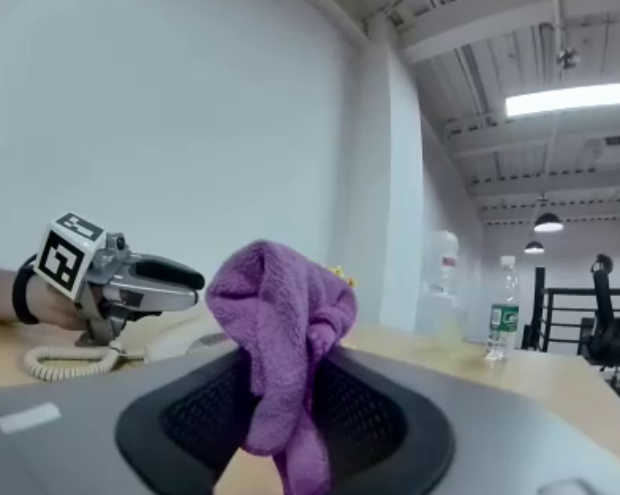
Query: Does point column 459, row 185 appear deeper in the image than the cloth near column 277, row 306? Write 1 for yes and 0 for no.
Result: 1
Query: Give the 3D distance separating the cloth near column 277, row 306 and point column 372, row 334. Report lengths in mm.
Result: 609
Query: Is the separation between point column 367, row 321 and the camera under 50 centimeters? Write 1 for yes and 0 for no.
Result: 0
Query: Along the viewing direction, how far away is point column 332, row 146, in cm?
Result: 124.1
